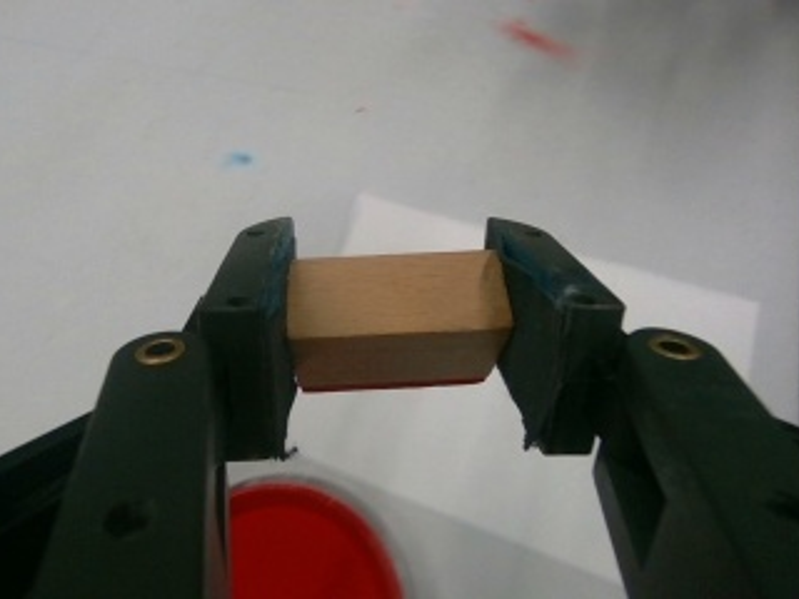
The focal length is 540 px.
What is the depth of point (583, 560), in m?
0.161
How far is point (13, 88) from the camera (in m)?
0.281
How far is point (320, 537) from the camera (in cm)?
15.8
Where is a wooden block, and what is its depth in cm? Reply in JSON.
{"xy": [400, 318], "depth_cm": 8.3}
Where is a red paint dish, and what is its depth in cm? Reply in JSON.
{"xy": [308, 550], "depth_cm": 15.7}
